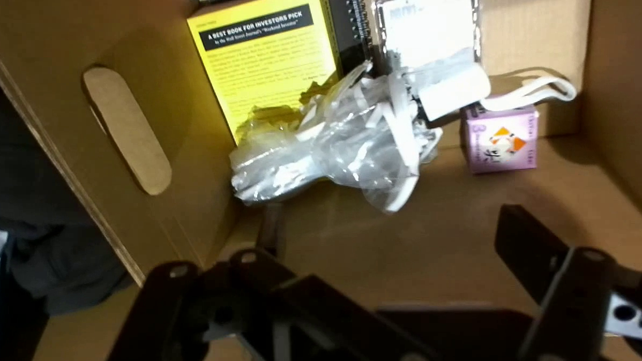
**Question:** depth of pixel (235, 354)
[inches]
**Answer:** 13.3in

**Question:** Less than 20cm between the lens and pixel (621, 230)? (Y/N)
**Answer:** N

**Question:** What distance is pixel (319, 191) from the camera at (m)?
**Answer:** 0.469m

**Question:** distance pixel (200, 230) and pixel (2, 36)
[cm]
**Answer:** 21.7cm

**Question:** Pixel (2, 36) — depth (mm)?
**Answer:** 225mm

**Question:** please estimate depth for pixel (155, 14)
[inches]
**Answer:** 14.2in

